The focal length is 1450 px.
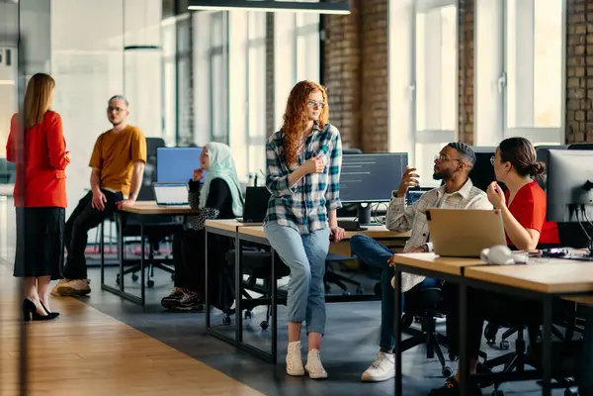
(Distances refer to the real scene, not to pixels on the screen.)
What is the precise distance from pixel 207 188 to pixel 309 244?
2.49 metres

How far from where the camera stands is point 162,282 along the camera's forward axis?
1254 centimetres

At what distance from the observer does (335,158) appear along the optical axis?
7.16 metres

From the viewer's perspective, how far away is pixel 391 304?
6.93 m

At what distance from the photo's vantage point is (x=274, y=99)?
16.8 m

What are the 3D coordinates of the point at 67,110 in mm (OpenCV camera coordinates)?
(-2344, -896, 14833)

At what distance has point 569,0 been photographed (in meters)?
9.93

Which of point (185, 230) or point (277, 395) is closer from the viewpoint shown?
point (277, 395)

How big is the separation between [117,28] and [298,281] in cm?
856

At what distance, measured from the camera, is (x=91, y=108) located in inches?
586

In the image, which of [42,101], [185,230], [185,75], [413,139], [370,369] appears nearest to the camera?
[370,369]

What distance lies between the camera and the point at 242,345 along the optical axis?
8.13m

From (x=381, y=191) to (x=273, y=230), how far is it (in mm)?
1710

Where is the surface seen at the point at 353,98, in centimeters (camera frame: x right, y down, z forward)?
(55, -97, 1414)

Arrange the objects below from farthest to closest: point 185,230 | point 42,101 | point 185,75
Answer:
point 185,75 → point 185,230 → point 42,101

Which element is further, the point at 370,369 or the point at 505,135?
the point at 505,135

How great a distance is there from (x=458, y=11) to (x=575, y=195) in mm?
6355

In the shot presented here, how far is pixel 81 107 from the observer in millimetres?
14855

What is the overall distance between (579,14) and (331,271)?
9.30ft

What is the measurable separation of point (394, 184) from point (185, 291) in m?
2.12

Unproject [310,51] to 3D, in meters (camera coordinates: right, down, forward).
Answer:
(0.16, -1.60, 15.88)

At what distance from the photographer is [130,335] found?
8770 millimetres

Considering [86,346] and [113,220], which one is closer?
[86,346]
